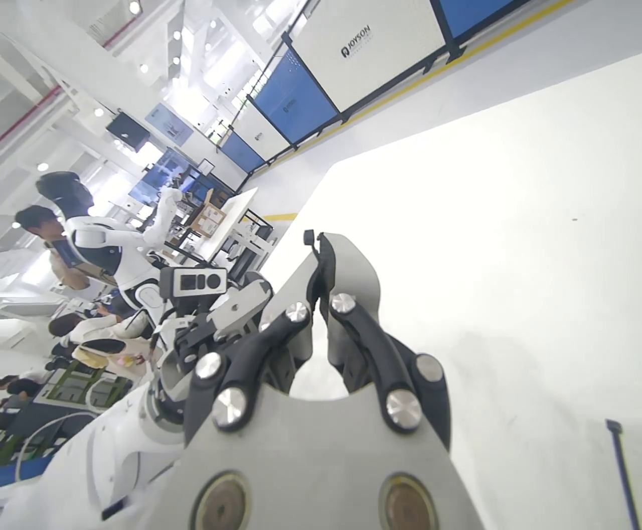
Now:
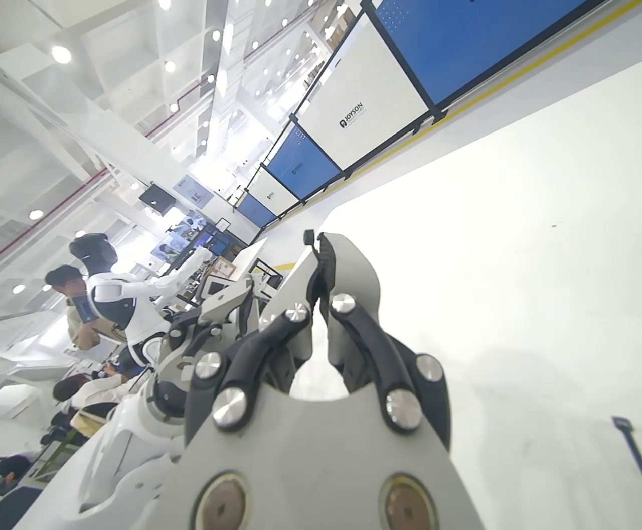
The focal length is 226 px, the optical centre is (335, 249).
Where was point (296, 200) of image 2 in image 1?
[287, 143]
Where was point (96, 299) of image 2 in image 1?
[78, 244]
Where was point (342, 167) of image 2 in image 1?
[340, 109]
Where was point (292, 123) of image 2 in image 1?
[284, 45]
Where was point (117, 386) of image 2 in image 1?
[112, 324]
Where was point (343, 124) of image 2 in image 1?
[345, 53]
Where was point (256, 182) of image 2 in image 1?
[242, 118]
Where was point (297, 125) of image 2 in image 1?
[290, 48]
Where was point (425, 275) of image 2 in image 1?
[428, 253]
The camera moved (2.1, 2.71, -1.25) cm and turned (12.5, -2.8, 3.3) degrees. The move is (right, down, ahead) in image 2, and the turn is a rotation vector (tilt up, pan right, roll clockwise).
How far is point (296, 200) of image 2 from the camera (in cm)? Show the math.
In image 1: (287, 143)
Lens distortion: small
Without the rotation = (287, 143) rotated by (-12.5, 2.8, -3.3) degrees = (297, 201)
Parallax in x = 297 - 296 = 1 px, too small to triangulate
Depth: about 403.3 cm
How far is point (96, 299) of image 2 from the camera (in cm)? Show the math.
In image 1: (78, 244)
Lens distortion: small
Without the rotation = (78, 244) rotated by (-12.5, 2.8, -3.3) degrees = (97, 307)
Parallax in y = 307 - 299 = 8 px, too small to triangulate
Depth: about 95.6 cm
